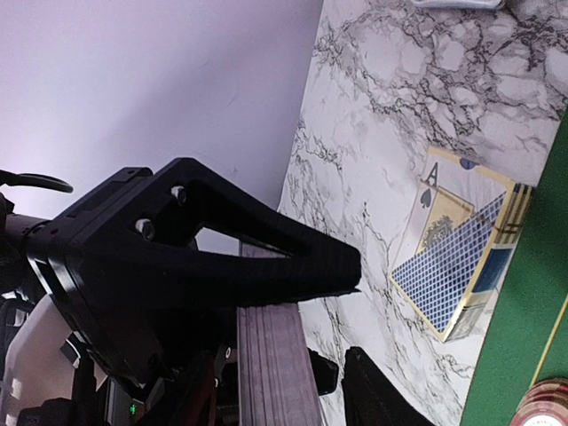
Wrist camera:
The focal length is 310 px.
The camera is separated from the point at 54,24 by 33 cm.
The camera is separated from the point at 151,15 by 37 cm.
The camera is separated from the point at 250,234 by 11 cm.
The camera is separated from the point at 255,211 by 10 cm.
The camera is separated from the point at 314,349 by 35 cm.
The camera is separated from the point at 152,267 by 7 cm.
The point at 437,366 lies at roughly 16 cm from the camera.
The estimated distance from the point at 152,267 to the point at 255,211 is 4 cm.
